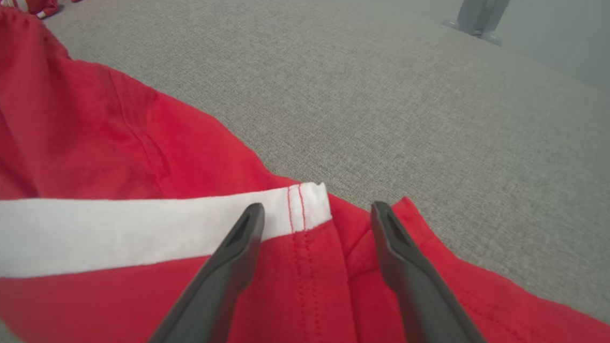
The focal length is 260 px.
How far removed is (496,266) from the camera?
117 mm

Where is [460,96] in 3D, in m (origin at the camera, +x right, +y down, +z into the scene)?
(0.112, -0.054, 0.189)

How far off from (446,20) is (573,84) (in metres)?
0.375

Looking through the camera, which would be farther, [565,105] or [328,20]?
[328,20]

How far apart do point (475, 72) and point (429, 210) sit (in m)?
0.143

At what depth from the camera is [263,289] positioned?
94mm

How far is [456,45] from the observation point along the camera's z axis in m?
0.240

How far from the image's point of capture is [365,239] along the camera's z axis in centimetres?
11.0

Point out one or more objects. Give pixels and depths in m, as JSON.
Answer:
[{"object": "grey post", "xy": [483, 5], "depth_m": 0.457}, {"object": "garment", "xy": [105, 149], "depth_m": 0.137}]

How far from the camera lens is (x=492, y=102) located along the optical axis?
0.608 feet

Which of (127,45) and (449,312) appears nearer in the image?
(449,312)

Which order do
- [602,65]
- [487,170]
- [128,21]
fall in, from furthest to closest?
[602,65]
[128,21]
[487,170]

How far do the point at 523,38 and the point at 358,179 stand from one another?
0.508 meters

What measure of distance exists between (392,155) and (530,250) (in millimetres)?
84

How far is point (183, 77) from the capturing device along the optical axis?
0.699 ft

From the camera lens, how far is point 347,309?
89mm

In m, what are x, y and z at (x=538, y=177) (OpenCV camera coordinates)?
(0.135, 0.003, 0.145)

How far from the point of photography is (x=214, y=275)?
69mm
